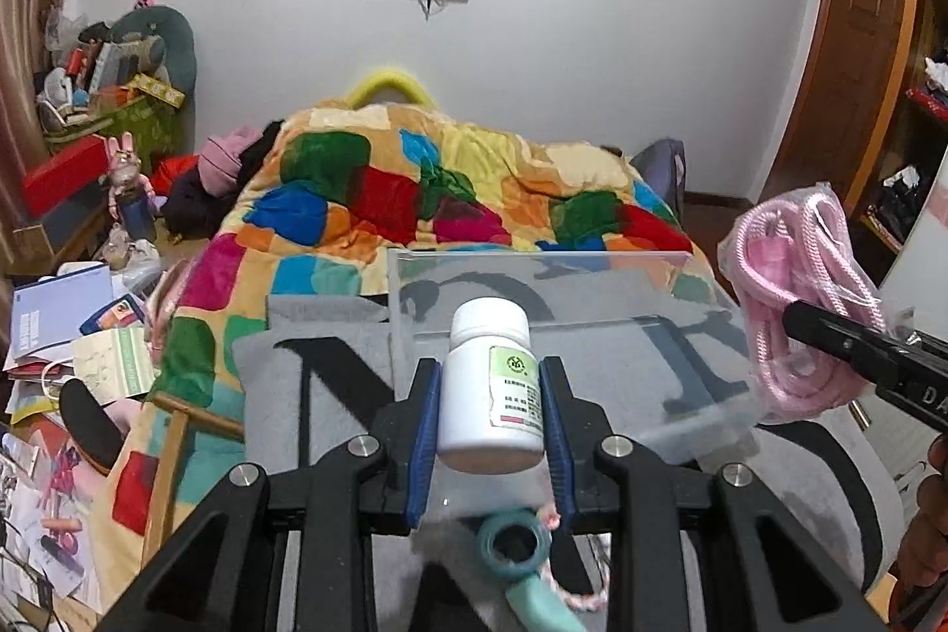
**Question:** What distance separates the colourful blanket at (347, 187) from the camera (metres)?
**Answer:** 0.640 metres

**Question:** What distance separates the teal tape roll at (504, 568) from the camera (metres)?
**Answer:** 0.161 metres

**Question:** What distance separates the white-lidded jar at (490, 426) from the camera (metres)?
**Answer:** 0.091 metres

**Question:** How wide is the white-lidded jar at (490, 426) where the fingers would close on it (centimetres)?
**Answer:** 2.6 centimetres

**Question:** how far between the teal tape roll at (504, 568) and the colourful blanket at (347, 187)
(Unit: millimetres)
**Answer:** 613 millimetres

